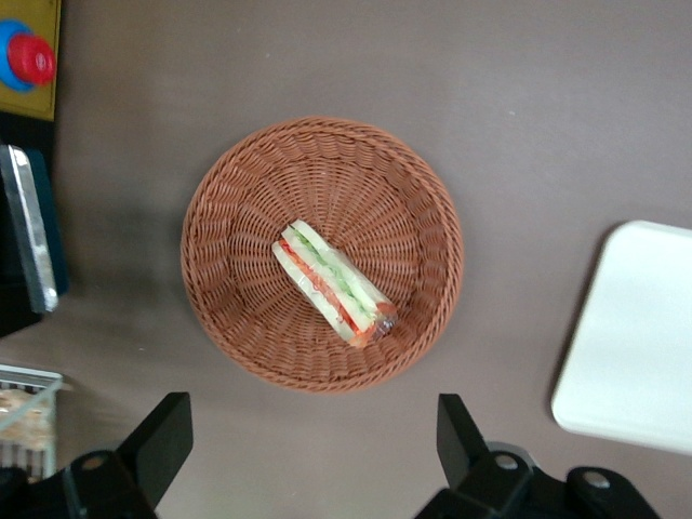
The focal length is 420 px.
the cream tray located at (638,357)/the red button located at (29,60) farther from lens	the cream tray
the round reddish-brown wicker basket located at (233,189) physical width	11 in
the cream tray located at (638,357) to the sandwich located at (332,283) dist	15 in
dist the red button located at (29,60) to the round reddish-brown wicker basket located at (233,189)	8 in
